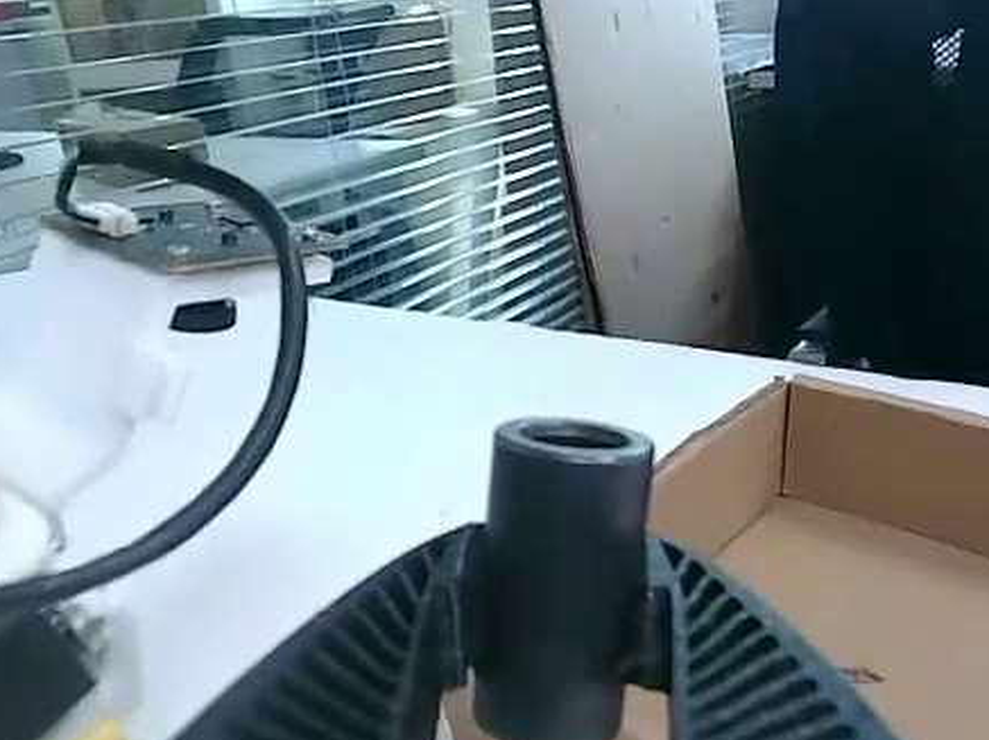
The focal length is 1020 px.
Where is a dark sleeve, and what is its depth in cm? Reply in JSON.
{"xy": [566, 508], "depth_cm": 11.5}
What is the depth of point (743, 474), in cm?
31.9
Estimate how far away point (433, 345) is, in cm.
54.1
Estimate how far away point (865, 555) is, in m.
0.31
